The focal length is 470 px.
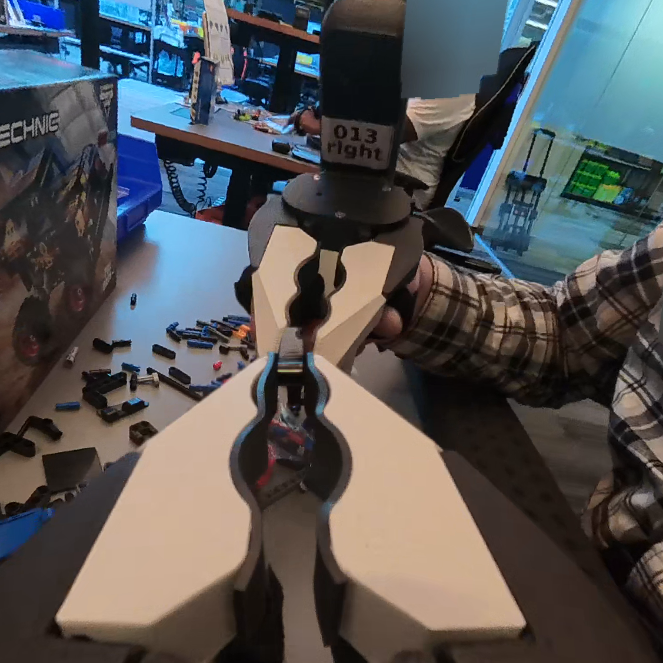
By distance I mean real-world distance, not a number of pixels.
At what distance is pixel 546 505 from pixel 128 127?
10.728 feet

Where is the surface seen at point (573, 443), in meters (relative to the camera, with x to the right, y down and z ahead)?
(0.921, 0.444, 1.848)

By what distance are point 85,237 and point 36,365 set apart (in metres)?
0.121

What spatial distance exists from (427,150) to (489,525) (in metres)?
2.161

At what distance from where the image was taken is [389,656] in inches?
2.45

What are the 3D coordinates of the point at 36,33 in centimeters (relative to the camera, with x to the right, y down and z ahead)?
(-173.5, -170.7, 296.5)

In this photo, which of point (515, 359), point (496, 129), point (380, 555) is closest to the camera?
point (380, 555)

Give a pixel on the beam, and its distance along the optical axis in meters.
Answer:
[291,356], 0.141 meters

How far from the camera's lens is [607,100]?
3.335m

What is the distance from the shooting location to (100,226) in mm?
425

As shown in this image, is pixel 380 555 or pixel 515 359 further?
pixel 515 359

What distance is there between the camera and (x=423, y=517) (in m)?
0.077

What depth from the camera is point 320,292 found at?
0.882ft

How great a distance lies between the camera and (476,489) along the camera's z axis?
3.31 inches

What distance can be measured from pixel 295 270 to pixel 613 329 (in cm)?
32.1

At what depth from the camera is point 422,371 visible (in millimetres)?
472

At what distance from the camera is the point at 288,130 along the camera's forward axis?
2088mm

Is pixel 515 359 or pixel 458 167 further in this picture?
pixel 458 167
